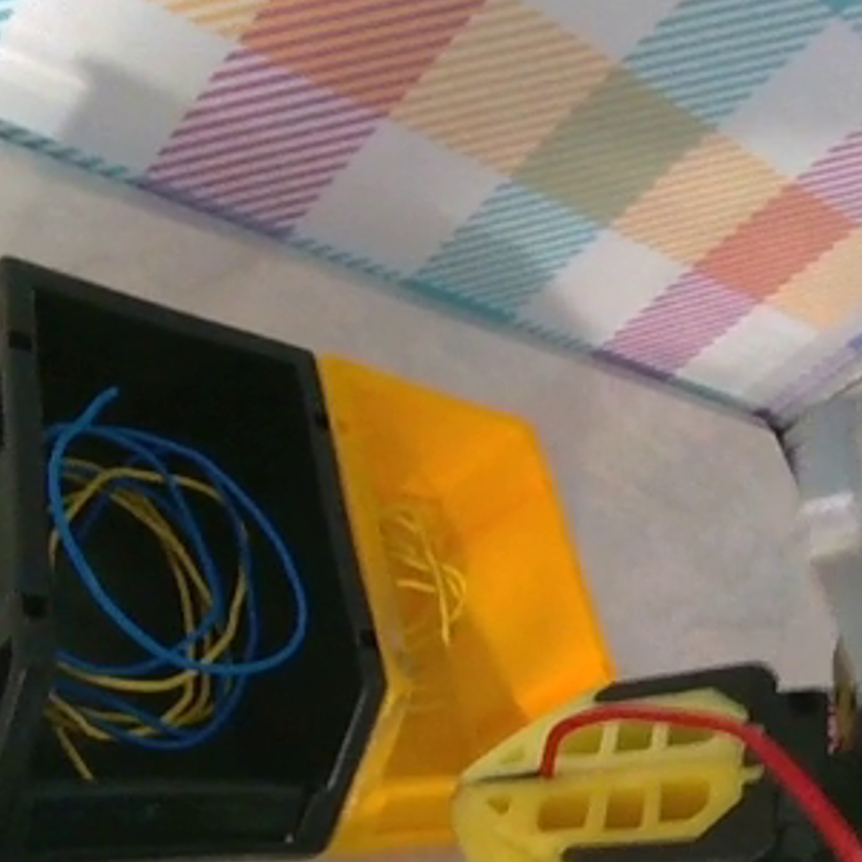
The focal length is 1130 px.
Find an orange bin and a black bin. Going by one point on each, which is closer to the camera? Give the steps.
Orange bin: pixel (492, 642), depth ≈ 50.3 cm
Black bin: pixel (231, 392), depth ≈ 42.2 cm
Depths: 42.2 < 50.3
Closer to the camera: black bin
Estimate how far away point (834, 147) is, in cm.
69.6
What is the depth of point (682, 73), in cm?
60.6
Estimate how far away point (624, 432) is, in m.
0.750
